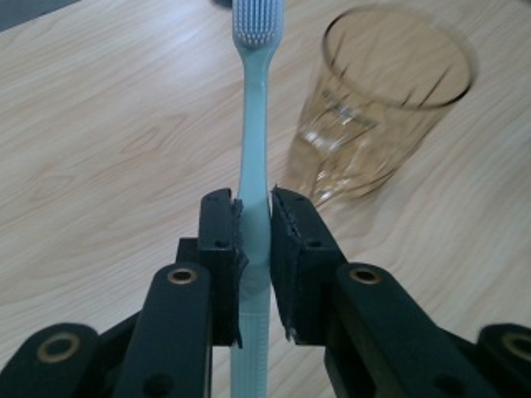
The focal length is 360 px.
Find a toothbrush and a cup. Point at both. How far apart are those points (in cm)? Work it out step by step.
Toothbrush: pixel (261, 43), depth ≈ 9.7 cm
Cup: pixel (395, 78), depth ≈ 22.6 cm
Gap in the image plane ≈ 10.7 cm
Depth gap = 22.6 − 9.7 = 12.9 cm
Distance = √(gap in the image plane² + depth gap²) = √(10.7² + 12.9²) = 16.8 cm
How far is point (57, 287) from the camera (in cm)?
22.2
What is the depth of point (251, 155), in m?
0.10
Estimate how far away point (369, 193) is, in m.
0.26
